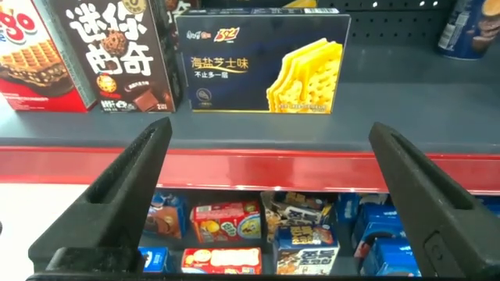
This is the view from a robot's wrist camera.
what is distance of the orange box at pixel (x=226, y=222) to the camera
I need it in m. Roughly 0.569 meters.
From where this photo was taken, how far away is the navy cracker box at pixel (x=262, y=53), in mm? Roughly 249 millimeters.
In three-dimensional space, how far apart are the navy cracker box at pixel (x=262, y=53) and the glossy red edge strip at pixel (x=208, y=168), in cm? Roughly 12.4 centimeters.
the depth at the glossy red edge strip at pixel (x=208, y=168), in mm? Roughly 250 millimeters.
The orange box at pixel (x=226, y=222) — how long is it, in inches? Roughly 5.8 inches.
